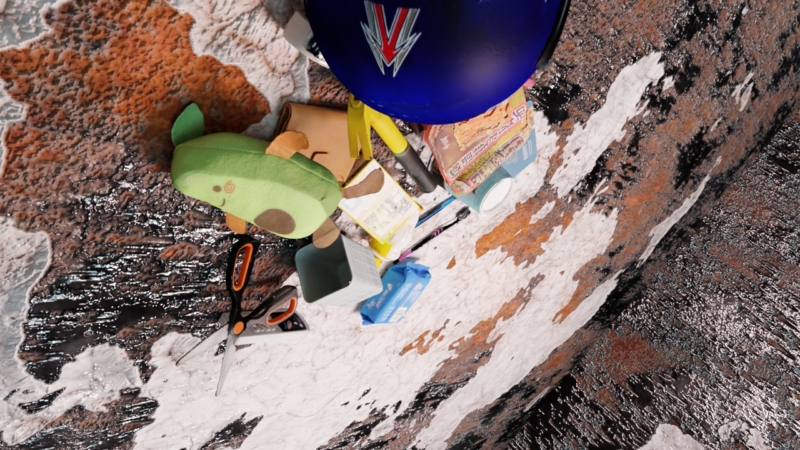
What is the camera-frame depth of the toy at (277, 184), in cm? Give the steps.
Opposite edges: (171, 130), (381, 188)
Real size parallel to the image plane ≈ 25.6 cm
Apparent size = sqrt((381 - 171)^2 + (188 - 130)^2) = 218 px
Focal length ≈ 570 px
Distance from the camera = focal length * real size / apparent size = 570 * 25.6 / 218 = 66.9 cm
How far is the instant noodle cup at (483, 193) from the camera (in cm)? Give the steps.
Opposite edges: (429, 167), (513, 180)
Real size parallel to the image plane ≈ 14.2 cm
Apparent size = sqrt((513 - 429)^2 + (180 - 167)^2) = 85 px
Distance from the camera = focal length * real size / apparent size = 570 * 14.2 / 85 = 95.2 cm
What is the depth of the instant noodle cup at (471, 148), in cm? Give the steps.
Opposite edges: (432, 153), (533, 109)
Real size parallel to the image plane ≈ 15.9 cm
Apparent size = sqrt((533 - 432)^2 + (153 - 109)^2) = 110 px
Distance from the camera = focal length * real size / apparent size = 570 * 15.9 / 110 = 82.4 cm
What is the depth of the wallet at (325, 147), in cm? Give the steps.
Opposite edges: (285, 104), (364, 161)
Real size parallel to the image plane ≈ 12.8 cm
Apparent size = sqrt((364 - 285)^2 + (161 - 104)^2) = 97 px
Distance from the camera = focal length * real size / apparent size = 570 * 12.8 / 97 = 75.2 cm
